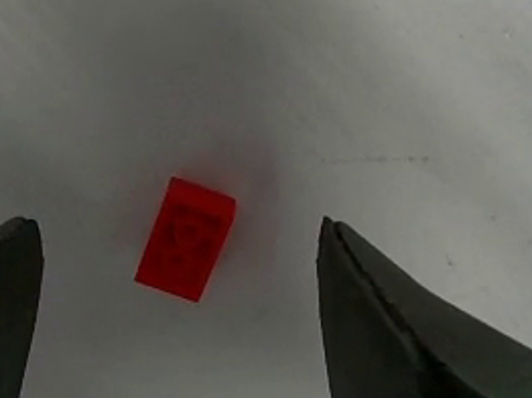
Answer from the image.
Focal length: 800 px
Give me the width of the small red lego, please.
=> roughly 1.6 cm
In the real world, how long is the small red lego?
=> roughly 2.5 cm
